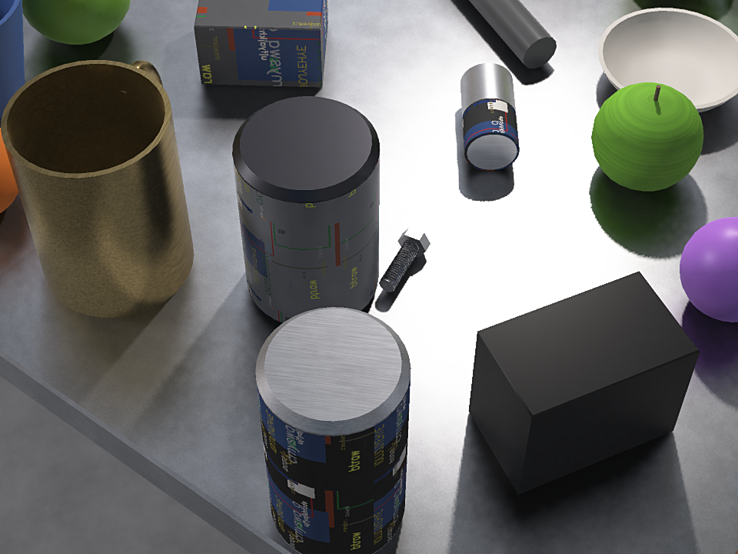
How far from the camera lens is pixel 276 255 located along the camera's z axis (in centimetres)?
66.6

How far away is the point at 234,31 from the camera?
2.630ft

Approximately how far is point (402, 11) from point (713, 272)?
31.1 cm

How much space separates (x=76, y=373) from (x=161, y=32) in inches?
10.89

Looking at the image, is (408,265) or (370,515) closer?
(370,515)

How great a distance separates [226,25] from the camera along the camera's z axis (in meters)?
0.80

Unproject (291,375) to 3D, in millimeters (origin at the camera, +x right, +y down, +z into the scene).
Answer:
(-32, 41, 546)

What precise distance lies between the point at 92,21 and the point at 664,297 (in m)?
0.39

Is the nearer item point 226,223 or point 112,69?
point 112,69

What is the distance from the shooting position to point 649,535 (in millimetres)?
635

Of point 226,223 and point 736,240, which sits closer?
point 736,240

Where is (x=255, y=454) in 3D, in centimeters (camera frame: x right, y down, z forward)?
(-5.8, 9.0, 66.4)

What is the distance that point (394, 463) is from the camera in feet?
1.89

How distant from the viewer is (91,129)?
0.72 m

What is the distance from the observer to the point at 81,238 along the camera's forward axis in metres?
0.67

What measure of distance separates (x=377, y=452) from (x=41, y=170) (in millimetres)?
221

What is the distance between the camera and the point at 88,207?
2.128 ft
